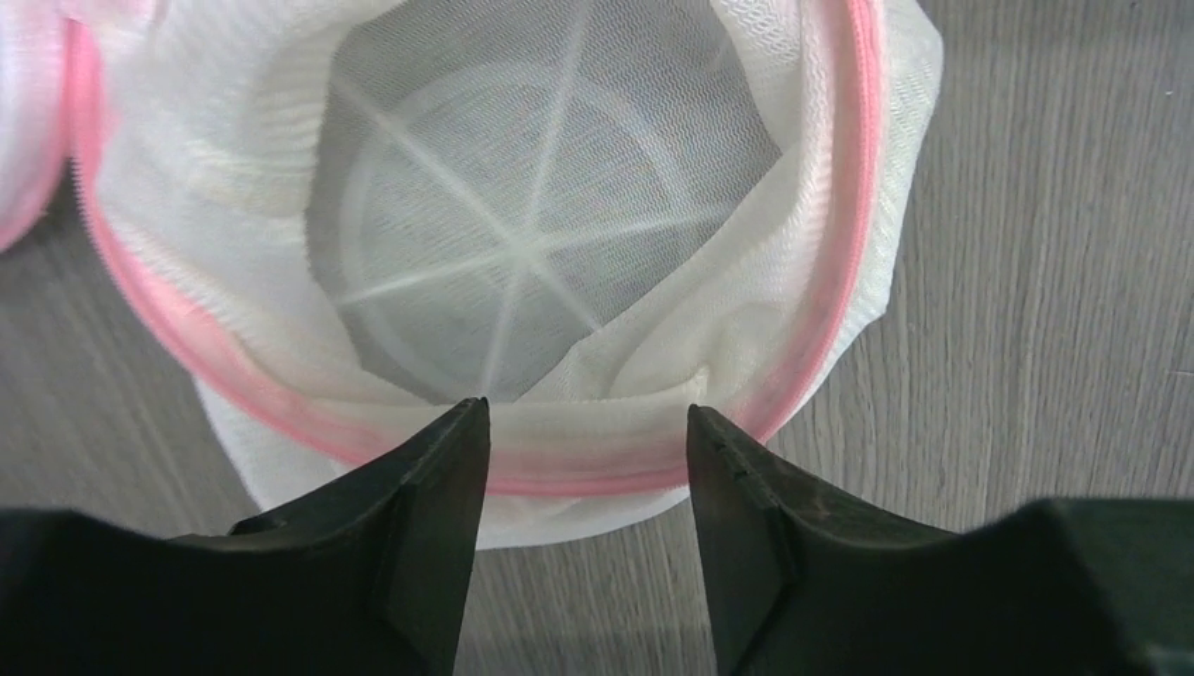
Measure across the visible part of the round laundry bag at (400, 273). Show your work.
Real size ≈ 16.6 cm
Edges: (113, 273), (890, 273)
Size in the image = 890 − 113 = 777 px
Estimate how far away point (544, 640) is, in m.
0.220
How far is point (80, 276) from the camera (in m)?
0.167
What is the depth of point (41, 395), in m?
0.181
